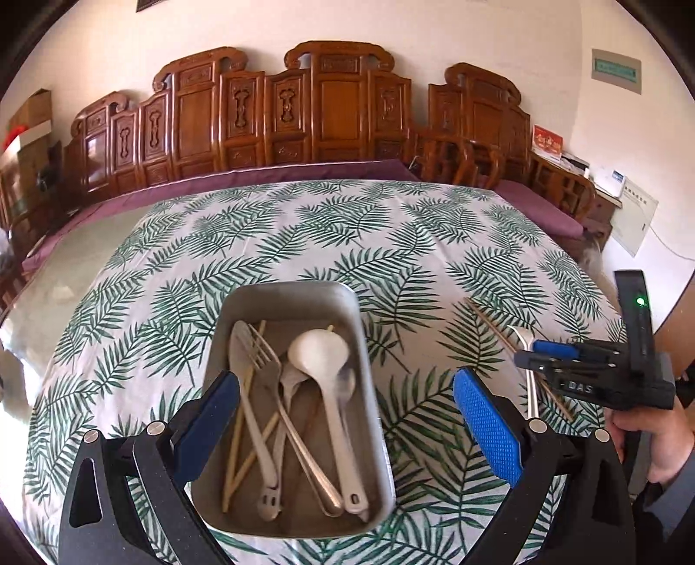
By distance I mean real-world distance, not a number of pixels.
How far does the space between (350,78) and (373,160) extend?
1.447 feet

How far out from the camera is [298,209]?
484mm

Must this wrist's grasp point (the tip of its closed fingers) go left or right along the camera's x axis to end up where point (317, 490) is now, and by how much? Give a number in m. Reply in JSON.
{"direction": "left", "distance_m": 0.021}

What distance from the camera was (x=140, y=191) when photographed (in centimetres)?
96.6

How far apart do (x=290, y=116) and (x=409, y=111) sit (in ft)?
1.856

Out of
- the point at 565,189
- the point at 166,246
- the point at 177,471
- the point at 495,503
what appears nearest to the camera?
the point at 177,471

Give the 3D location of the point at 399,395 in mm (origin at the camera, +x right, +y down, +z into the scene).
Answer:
(46, 89, 223)

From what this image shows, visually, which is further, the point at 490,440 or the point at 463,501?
the point at 463,501

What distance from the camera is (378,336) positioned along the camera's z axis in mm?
273

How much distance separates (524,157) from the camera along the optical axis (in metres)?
1.184

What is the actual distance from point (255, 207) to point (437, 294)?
382 mm

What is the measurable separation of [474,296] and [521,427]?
0.937 ft

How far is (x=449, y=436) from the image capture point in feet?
0.634

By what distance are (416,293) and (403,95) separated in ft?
3.938

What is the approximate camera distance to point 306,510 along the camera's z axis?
0.145 m

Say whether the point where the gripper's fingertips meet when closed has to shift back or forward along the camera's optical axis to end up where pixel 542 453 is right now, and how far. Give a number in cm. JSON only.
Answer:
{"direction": "back", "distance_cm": 7.9}

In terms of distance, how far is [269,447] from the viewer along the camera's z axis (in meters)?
0.179

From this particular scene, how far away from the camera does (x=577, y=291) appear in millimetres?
350

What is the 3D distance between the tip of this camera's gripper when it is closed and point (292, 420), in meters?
0.105

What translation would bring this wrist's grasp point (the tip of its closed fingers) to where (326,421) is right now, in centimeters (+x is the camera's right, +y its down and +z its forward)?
(-1.7, 6.8, 7.0)

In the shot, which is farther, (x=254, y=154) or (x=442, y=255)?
(x=254, y=154)

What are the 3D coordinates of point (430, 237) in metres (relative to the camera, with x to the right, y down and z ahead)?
(0.140, -0.098, 0.426)

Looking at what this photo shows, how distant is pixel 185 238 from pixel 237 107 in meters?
0.963

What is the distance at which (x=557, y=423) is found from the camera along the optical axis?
0.188m

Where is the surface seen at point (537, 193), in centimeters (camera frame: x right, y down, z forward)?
(109.4, -59.1, 117.0)

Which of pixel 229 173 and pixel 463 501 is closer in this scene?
pixel 463 501

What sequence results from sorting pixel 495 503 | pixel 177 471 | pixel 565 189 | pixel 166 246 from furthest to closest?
pixel 565 189
pixel 166 246
pixel 495 503
pixel 177 471
